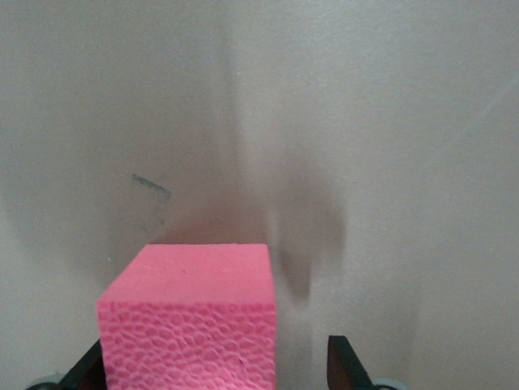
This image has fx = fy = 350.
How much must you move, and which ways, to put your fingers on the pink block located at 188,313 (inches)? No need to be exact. Left: 0 inches, up: 1 inch and back: 2 inches.
